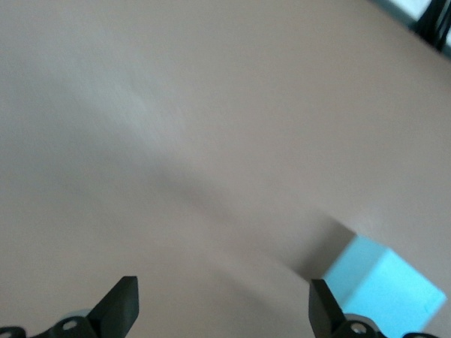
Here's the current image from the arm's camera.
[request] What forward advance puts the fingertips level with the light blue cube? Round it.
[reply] 5 centimeters
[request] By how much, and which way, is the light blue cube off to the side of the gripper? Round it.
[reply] right by 11 centimeters
